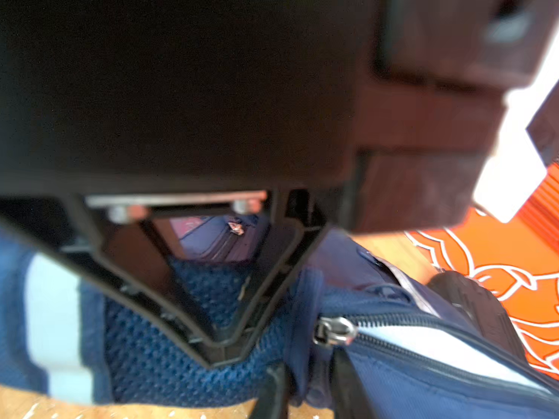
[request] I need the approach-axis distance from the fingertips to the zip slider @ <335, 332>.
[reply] The along-axis distance from the fingertips to the zip slider @ <335, 332> works out to 0.6 cm.
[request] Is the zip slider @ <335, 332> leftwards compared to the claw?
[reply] nope
